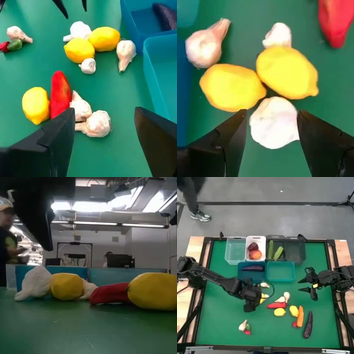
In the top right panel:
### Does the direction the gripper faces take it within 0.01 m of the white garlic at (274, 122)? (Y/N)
N.

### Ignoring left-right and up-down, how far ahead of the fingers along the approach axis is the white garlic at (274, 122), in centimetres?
3.5 cm.

